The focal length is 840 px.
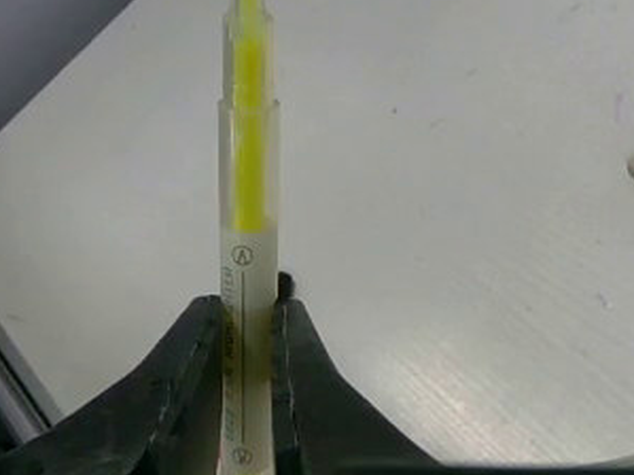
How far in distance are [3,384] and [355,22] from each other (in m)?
0.320

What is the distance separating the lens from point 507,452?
1.255 ft

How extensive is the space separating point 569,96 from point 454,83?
0.220 feet

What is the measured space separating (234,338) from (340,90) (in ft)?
1.299

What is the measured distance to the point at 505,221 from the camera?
439 millimetres

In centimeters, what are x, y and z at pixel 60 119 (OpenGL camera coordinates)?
(-19.0, 8.7, -60.6)

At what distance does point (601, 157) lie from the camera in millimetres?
436

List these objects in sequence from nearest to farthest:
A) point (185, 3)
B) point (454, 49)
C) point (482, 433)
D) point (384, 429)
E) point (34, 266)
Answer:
point (384, 429)
point (482, 433)
point (454, 49)
point (34, 266)
point (185, 3)

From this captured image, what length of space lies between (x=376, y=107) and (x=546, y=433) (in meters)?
0.219

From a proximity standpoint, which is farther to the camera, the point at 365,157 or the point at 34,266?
the point at 34,266

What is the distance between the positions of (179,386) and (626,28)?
435 mm

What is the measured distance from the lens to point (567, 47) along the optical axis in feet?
1.564

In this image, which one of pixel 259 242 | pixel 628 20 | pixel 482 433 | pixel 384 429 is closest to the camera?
pixel 384 429

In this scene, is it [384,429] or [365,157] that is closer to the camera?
[384,429]

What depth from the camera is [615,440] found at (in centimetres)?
36.9

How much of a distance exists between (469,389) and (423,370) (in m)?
0.025

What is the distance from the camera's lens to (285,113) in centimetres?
53.0

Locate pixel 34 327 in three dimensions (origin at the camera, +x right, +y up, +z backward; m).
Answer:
(-0.179, -0.057, -0.521)

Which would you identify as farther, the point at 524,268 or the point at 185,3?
the point at 185,3

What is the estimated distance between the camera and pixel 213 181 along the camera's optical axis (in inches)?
20.65

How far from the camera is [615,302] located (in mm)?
398

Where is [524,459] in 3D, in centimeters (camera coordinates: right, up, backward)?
(9.2, -9.9, -37.9)

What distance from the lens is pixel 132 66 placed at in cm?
60.5
